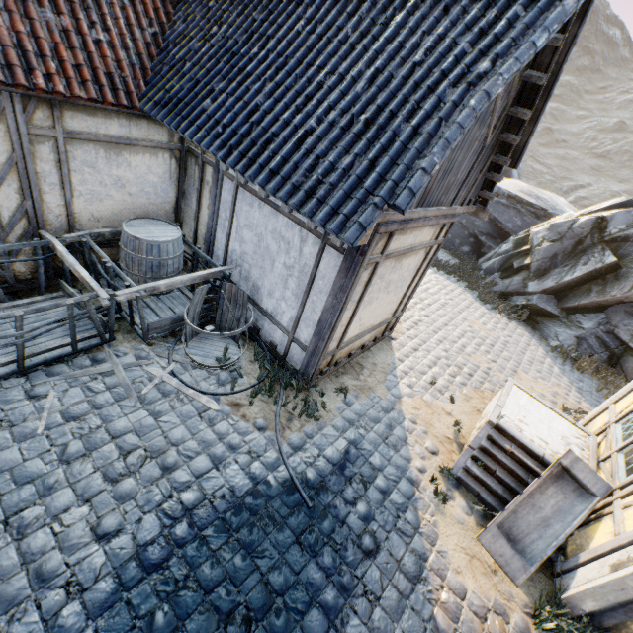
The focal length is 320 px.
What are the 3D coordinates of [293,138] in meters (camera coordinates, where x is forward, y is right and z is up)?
(3.63, -0.27, 2.04)

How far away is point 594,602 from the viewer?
3473 mm

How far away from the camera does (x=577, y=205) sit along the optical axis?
3434cm

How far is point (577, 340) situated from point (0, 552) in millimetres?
12789

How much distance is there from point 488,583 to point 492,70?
568 cm

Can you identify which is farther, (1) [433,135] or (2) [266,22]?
(2) [266,22]

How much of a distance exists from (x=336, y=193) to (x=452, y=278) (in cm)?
997

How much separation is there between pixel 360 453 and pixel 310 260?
295 centimetres

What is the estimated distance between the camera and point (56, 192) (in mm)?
4758

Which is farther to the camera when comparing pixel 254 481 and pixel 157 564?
pixel 254 481

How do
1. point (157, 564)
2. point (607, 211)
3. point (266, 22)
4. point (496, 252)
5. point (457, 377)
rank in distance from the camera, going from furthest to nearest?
1. point (496, 252)
2. point (607, 211)
3. point (457, 377)
4. point (266, 22)
5. point (157, 564)

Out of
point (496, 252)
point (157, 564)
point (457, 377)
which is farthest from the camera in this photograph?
point (496, 252)

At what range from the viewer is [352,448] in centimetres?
474

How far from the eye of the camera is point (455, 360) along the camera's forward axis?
24.6 feet

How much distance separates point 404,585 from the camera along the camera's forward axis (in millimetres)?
3551

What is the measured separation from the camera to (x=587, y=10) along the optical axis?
3.53m

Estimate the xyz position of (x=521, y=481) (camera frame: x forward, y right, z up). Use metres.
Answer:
(4.71, 3.06, -2.45)

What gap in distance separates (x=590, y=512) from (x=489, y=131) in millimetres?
5534

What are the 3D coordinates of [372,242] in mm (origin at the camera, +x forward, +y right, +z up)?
(3895, 688, 907)

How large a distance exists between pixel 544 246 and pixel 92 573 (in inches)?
530

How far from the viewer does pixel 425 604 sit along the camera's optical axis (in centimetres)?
347

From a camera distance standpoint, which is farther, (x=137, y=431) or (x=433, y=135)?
(x=137, y=431)

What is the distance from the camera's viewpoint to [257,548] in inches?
134
